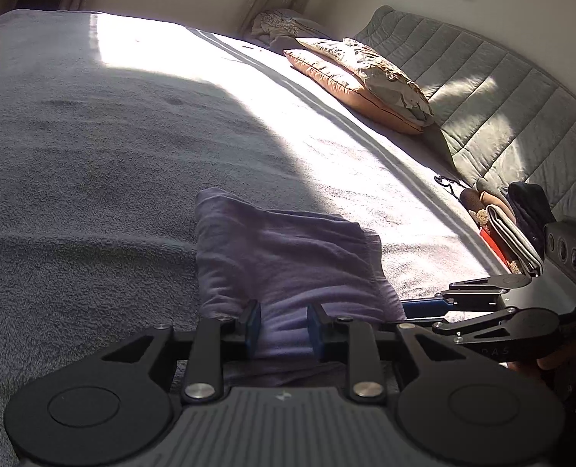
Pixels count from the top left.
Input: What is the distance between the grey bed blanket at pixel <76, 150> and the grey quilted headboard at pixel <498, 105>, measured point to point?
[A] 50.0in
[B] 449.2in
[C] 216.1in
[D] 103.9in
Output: [A] 50.0in
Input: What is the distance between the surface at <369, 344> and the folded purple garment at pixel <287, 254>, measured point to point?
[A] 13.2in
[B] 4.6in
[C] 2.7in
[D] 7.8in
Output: [B] 4.6in
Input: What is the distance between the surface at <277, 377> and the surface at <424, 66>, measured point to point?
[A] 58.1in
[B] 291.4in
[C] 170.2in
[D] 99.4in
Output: [A] 58.1in
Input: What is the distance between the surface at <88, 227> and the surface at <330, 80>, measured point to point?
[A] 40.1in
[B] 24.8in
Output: [A] 40.1in
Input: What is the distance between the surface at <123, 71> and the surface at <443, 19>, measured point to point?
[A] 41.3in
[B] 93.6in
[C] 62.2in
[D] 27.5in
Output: [C] 62.2in
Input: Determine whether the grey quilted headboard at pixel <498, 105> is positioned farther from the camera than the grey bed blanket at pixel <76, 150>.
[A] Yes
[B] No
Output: [A] Yes
